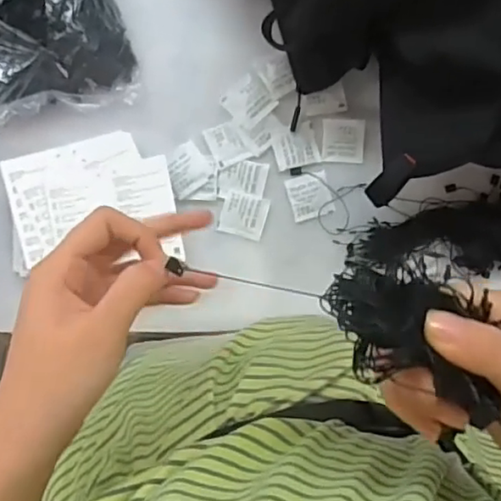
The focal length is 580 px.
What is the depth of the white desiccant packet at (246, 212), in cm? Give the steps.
Endpoints: (220, 208), (266, 221)
True size ≈ 4.3 cm
Size in the image = √((266 - 220)² + (221 - 208)²) = 48 px
Distance = focal length · true size / size in the image = 580 · 4.3 / 48 = 52.0 cm
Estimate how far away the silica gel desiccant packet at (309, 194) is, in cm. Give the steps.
Endpoints: (302, 173), (316, 218)
True size ≈ 4.4 cm
Size in the image = √((316 - 302)² + (218 - 173)²) = 47 px
Distance = focal length · true size / size in the image = 580 · 4.4 / 47 = 54.3 cm
